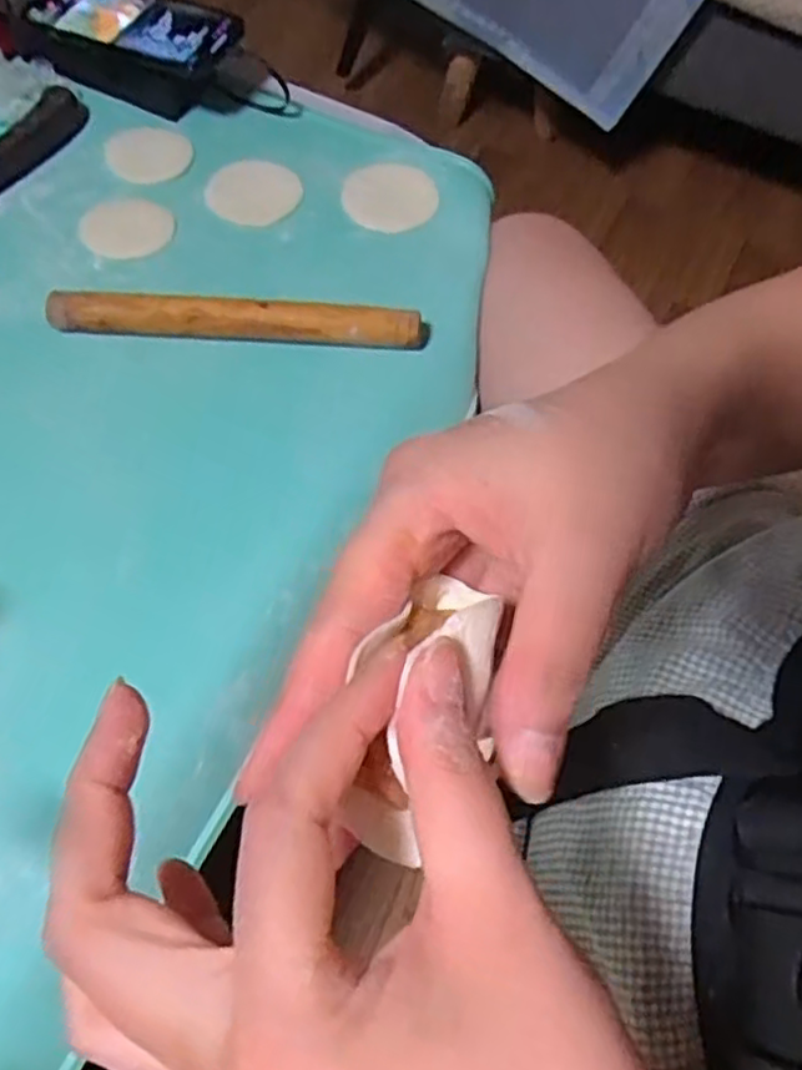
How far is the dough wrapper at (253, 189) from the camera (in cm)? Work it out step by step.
Opposite edges: (204, 193), (302, 193)
Physical size ≈ 7.6 cm
Size in pixels = 302 - 204 = 98 px
Focal length ≈ 820 px
Depth = focal length × physical size / size in pixels = 820 × 7.6 / 98 = 63.6 cm
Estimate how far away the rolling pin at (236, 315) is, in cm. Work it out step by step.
Opposite edges: (46, 311), (424, 329)
Physical size ≈ 25.3 cm
Size in pixels = √((424 - 46)² + (329 - 311)²) = 378 px
Depth = focal length × physical size / size in pixels = 820 × 25.3 / 378 = 54.9 cm
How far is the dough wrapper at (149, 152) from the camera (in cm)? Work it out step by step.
Opposite edges: (104, 155), (193, 155)
Physical size ≈ 7.0 cm
Size in pixels = 193 - 104 = 89 px
Depth = focal length × physical size / size in pixels = 820 × 7.0 / 89 = 64.5 cm
